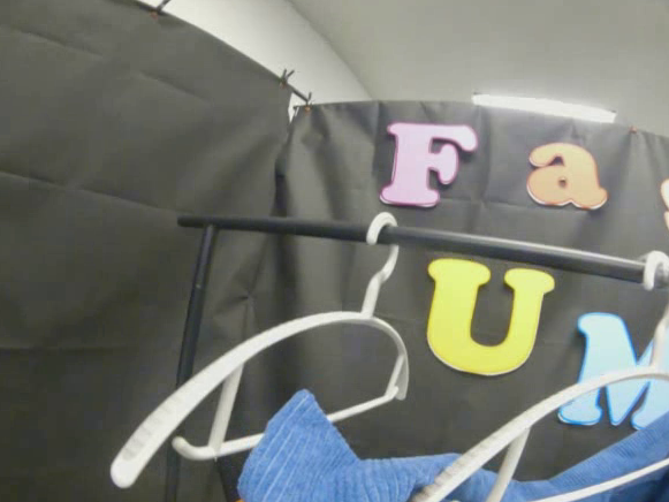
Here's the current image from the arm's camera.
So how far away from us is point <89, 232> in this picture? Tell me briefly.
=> Roughly 69.3 cm from the viewpoint.
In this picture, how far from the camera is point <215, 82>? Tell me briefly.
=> Roughly 108.1 cm.
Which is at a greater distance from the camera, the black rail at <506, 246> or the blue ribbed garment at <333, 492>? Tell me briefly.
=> The black rail is further.
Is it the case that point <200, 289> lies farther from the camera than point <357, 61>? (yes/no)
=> no
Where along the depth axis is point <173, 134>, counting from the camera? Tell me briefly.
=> Its depth is about 92.7 cm.
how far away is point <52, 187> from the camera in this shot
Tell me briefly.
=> It's about 62.4 cm away.
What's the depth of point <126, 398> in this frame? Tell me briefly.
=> Roughly 70.2 cm.
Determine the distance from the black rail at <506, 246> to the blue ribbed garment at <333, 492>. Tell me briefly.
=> ~24.0 cm
